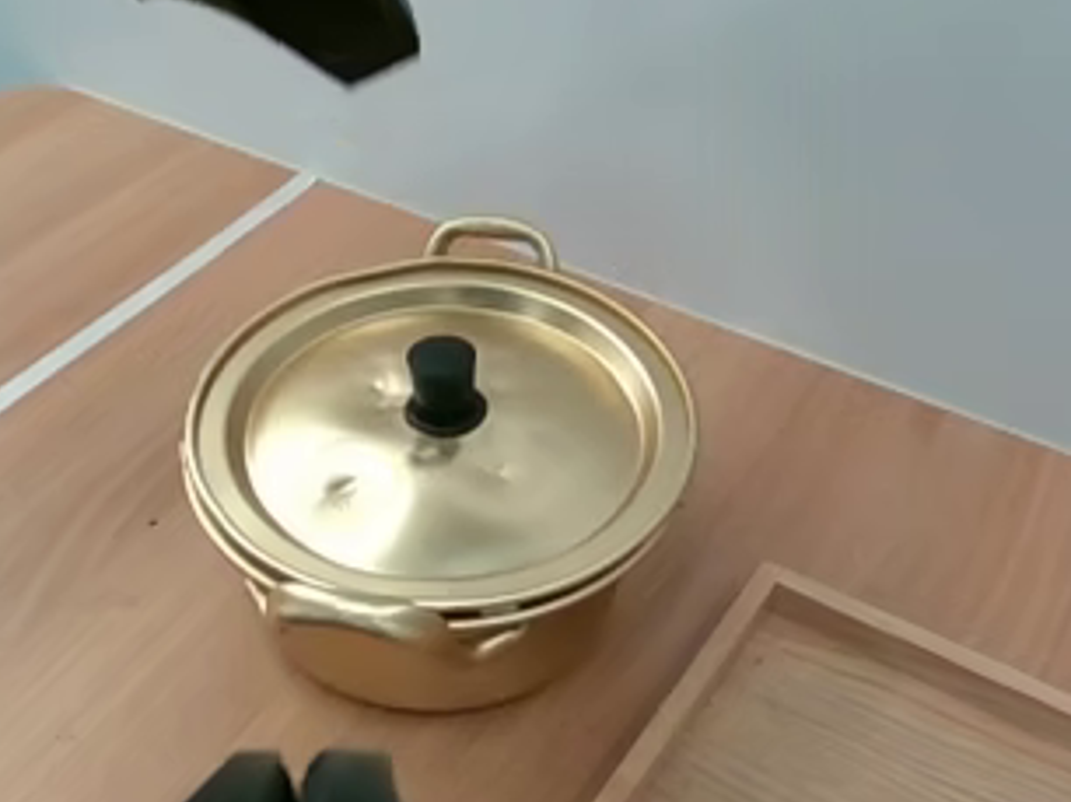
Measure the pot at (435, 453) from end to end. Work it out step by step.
Physical size: about 16.6 cm
Opposite edges: (333, 280), (578, 660)
Size in the image = sqrt((578 - 333)^2 + (660 - 280)^2) = 452 px
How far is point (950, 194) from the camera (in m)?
0.53
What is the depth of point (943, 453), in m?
0.56
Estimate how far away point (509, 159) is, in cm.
64.3
